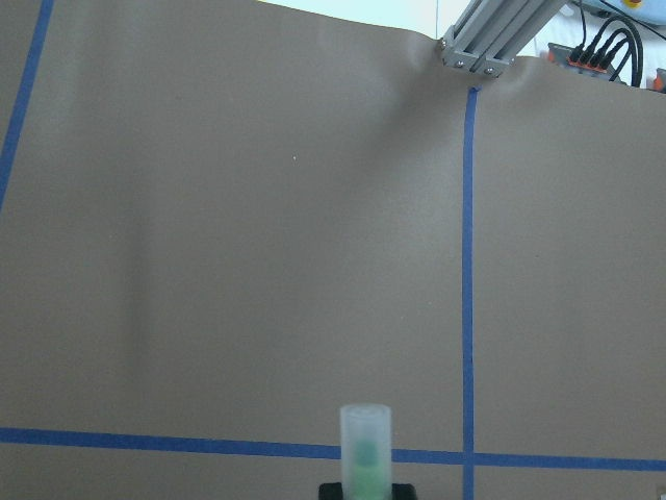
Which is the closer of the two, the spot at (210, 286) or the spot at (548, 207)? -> the spot at (210, 286)
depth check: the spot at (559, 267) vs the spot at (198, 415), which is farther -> the spot at (559, 267)
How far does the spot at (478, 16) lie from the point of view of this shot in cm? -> 42.2 cm
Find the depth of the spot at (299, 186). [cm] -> 43.0 cm
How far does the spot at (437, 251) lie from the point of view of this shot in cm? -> 44.6 cm
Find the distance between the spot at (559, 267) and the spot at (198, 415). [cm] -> 35.7 cm
